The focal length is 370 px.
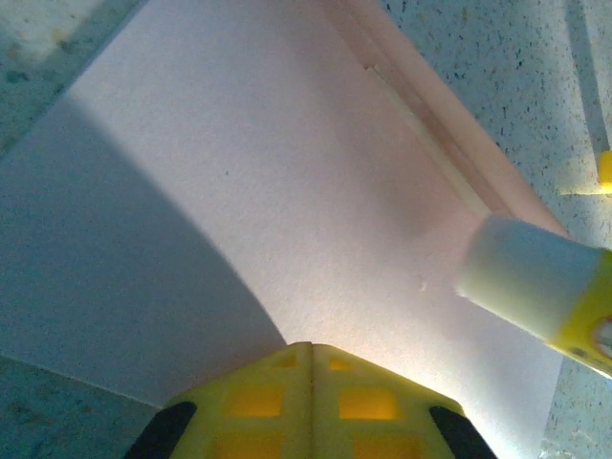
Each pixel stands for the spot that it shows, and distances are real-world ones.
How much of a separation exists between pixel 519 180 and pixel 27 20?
175mm

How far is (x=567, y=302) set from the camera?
76 mm

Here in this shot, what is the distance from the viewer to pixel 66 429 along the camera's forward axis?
6.7cm

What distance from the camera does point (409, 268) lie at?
0.120m

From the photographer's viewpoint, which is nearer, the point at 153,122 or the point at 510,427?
the point at 153,122

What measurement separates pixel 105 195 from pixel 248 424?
4.9cm

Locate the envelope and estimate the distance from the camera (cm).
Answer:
(287,172), 9.4 cm

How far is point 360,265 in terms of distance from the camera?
10.8 cm

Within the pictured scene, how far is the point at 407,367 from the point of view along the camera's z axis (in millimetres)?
120

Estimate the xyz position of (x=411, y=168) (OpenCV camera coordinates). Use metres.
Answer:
(0.034, -0.020, 0.121)

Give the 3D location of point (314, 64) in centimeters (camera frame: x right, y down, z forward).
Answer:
(0.2, -4.4, 9.9)

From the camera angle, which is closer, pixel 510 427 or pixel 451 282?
pixel 451 282

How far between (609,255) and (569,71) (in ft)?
0.551

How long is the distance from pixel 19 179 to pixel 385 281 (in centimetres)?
9.3

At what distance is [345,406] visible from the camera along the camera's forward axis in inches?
2.86

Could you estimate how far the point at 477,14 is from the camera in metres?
0.145

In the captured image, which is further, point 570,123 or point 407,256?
point 570,123

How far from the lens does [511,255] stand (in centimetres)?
8.4
